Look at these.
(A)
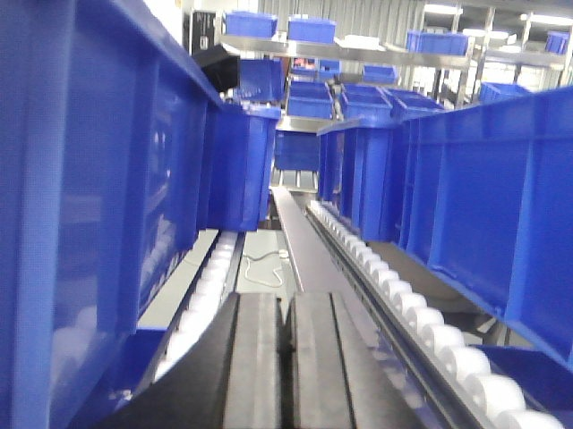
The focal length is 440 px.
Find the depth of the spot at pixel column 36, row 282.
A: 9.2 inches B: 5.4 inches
B

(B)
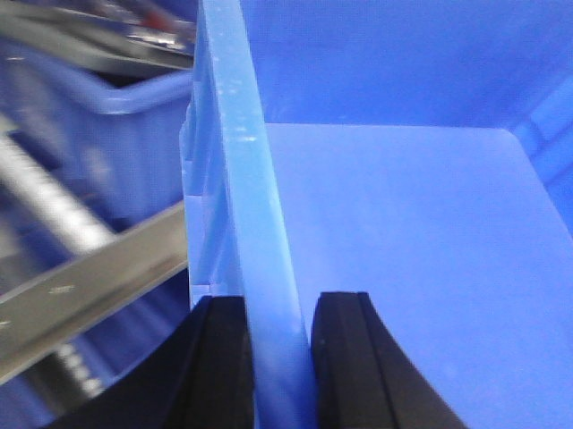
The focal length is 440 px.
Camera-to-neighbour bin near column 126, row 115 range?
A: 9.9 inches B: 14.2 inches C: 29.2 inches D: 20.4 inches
B

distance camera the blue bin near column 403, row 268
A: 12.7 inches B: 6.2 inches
A

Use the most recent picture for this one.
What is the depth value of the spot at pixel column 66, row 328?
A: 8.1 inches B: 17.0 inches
B

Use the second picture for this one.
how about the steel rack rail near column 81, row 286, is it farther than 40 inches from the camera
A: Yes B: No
B

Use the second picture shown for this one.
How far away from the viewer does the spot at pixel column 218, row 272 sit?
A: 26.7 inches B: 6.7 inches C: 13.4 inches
B

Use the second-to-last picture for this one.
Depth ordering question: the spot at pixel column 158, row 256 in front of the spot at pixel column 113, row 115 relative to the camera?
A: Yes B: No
B

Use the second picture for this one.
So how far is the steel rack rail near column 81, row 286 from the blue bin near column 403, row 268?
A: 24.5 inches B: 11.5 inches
B

